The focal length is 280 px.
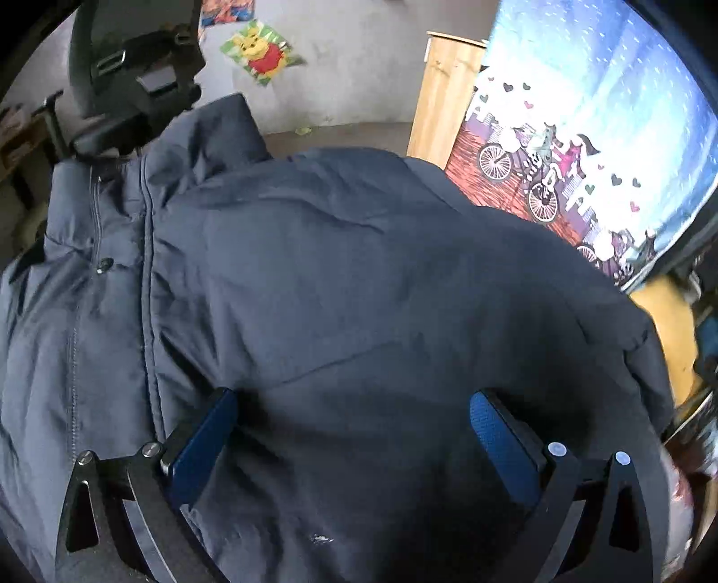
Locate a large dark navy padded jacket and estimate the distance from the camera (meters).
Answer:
(342, 288), 0.137 meters

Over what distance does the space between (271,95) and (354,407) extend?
66.90 inches

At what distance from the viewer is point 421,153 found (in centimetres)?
104.2

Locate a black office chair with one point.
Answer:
(129, 75)

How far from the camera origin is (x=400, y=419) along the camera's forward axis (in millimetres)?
115

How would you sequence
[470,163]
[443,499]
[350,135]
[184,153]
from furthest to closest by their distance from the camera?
[350,135], [470,163], [184,153], [443,499]

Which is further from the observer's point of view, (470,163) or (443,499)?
(470,163)

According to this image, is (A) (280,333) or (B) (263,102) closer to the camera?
(A) (280,333)

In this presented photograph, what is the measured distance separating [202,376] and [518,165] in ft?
2.515

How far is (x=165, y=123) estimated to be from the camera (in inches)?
20.19

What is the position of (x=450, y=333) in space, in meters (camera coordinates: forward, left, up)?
(0.130, -0.047, -0.011)

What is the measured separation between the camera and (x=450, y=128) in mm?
839

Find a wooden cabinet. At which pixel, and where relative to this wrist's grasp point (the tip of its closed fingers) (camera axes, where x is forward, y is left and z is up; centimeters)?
[443, 89], offset (63.1, -34.0, 89.0)

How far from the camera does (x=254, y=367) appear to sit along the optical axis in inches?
4.92

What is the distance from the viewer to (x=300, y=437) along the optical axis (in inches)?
4.39

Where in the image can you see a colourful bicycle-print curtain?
(583,134)

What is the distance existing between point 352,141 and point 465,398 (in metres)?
1.606

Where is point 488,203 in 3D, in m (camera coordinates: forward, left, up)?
(0.665, -0.371, 0.303)

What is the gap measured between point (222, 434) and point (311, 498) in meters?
0.045

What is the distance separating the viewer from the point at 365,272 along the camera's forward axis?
0.457ft

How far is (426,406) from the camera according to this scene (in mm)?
118
